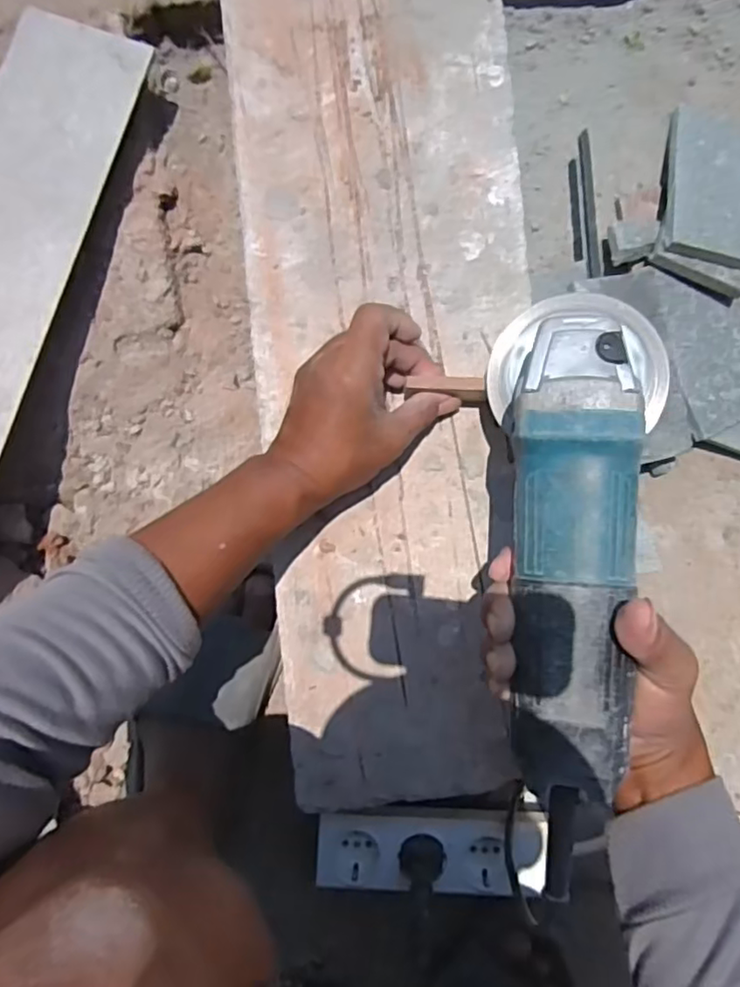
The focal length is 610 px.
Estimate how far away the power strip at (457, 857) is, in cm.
48.5
